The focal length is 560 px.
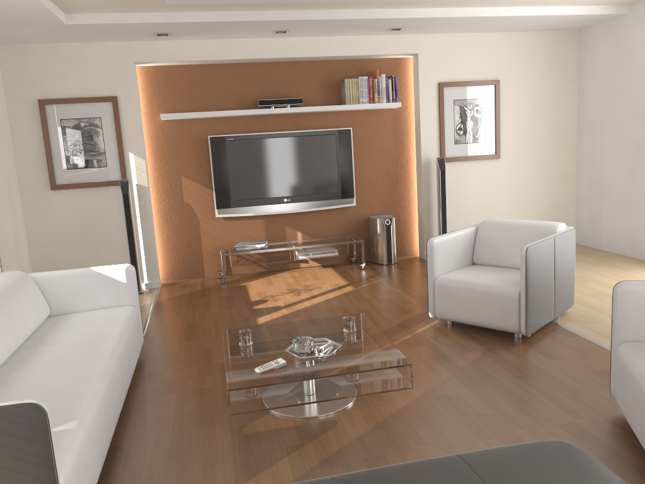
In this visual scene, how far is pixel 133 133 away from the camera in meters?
5.67

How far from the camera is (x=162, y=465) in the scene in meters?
2.52

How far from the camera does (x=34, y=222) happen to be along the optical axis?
221 inches

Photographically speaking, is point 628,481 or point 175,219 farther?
point 175,219

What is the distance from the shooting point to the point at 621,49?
5.85m

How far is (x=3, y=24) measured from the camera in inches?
179

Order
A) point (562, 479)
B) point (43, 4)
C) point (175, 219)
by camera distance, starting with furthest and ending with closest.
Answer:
point (175, 219) > point (43, 4) > point (562, 479)

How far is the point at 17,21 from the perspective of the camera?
4505 mm

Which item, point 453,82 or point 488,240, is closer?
point 488,240

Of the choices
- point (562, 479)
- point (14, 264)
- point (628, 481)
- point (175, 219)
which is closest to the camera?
point (562, 479)

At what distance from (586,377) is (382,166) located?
12.5 ft

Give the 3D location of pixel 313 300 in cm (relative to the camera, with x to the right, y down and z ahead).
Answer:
(-8, 53, 506)

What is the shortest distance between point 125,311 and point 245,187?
271cm

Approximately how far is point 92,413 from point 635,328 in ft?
8.09

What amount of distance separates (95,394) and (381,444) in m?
1.30

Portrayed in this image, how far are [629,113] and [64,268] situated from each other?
6.07 meters

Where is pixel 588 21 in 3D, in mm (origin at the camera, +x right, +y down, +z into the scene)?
(2857, -2364, 5997)

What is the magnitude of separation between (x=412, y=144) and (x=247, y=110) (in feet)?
6.43

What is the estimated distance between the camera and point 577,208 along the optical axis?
22.3 feet

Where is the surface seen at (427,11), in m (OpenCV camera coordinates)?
(0.99, -2.18, 5.28)

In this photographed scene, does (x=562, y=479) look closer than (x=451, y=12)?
Yes

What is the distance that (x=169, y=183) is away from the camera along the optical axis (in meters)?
6.06

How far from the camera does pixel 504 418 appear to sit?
2750mm
